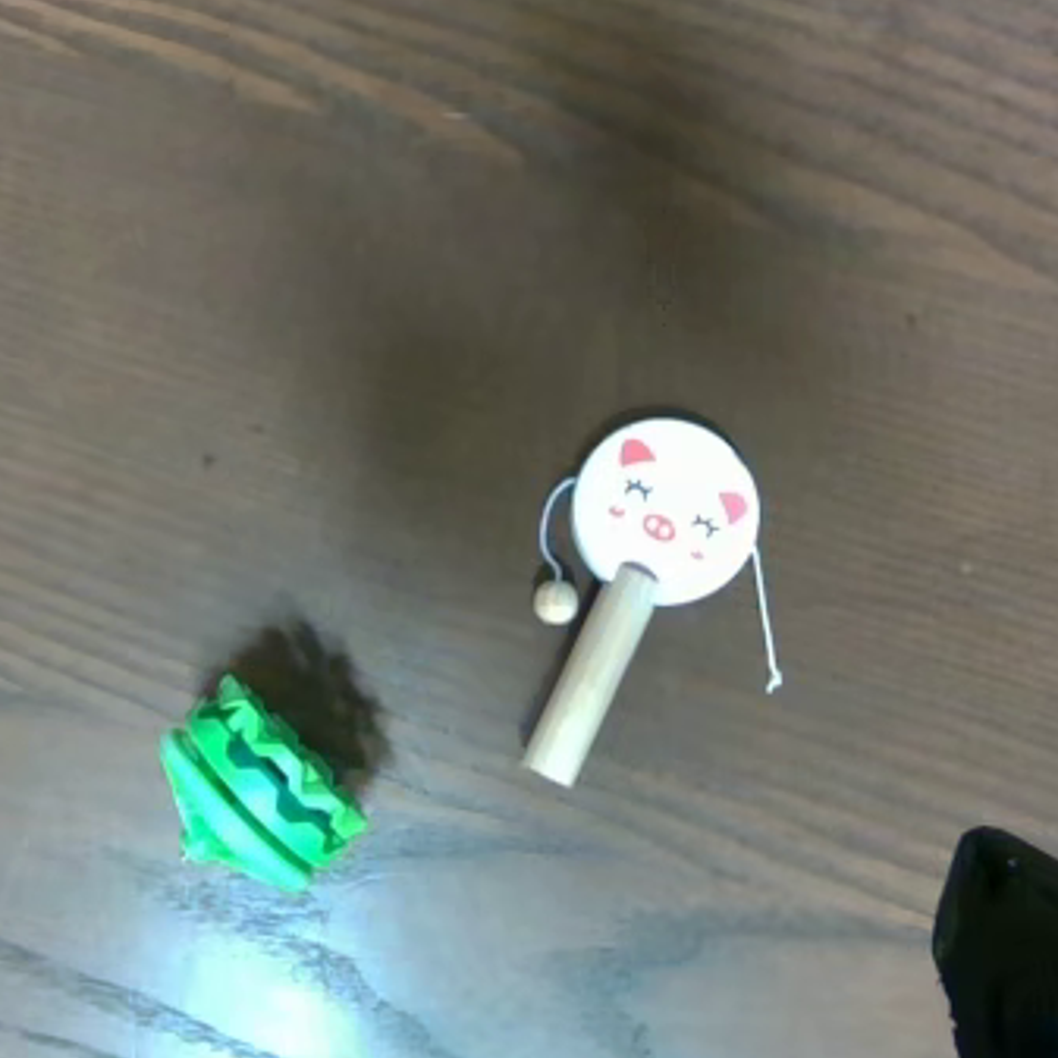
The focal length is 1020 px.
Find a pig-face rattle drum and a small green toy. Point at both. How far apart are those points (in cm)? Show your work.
Pig-face rattle drum: pixel (663, 491), depth ≈ 27.5 cm
Small green toy: pixel (274, 820), depth ≈ 22.9 cm
Difference across the image ≈ 12.3 cm
Depth difference = 27.5 − 22.9 = 4.6 cm
Total distance = √(difference across the image² + depth difference²) = √(12.3² + 4.6²) = 13.1 cm
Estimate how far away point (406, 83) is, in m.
0.297
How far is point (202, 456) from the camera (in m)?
0.286
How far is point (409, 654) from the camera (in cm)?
28.1
